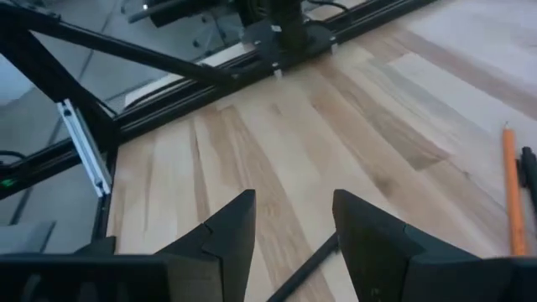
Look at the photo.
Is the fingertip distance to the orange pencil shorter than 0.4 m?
yes
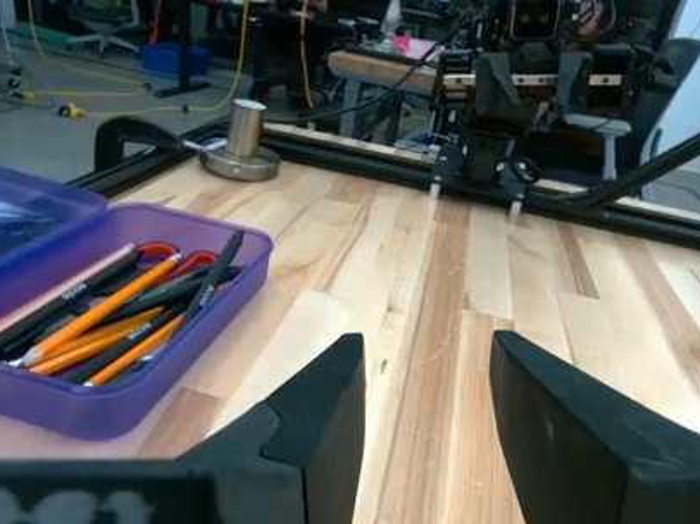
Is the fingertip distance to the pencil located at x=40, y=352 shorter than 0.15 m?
no
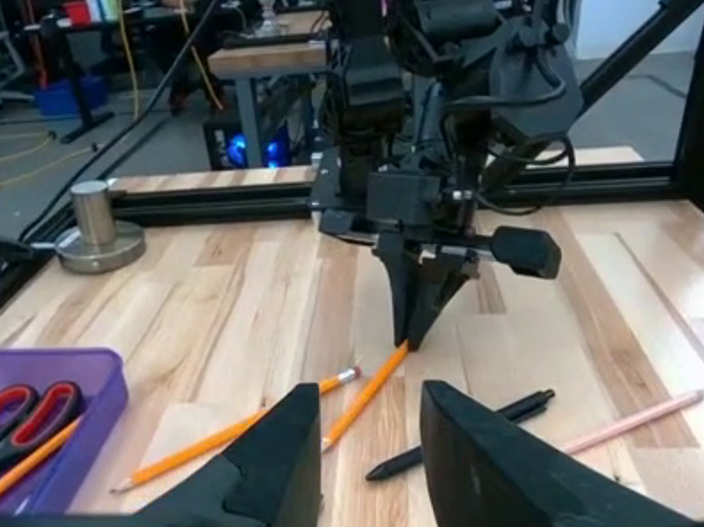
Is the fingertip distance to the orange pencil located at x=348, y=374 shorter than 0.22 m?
no
